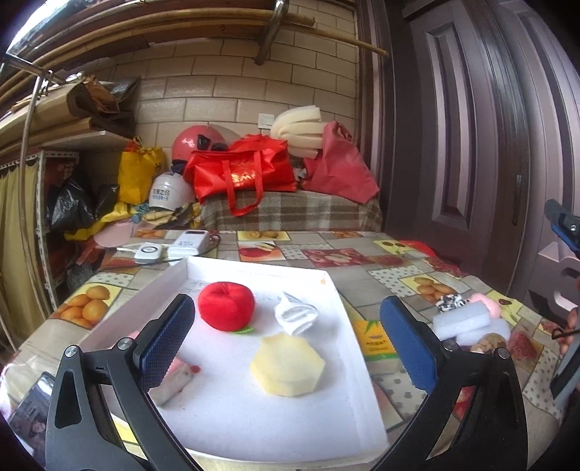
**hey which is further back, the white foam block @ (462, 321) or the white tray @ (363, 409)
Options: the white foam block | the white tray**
the white foam block

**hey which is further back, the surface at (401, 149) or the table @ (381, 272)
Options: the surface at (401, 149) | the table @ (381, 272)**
the surface at (401, 149)

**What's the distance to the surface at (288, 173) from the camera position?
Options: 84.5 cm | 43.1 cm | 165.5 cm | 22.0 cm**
84.5 cm

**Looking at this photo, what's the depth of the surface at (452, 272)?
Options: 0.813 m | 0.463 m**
0.463 m

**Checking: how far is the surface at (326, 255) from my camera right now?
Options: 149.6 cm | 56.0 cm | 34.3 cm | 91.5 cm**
56.0 cm

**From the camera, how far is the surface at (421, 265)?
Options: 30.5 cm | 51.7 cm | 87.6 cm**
51.7 cm

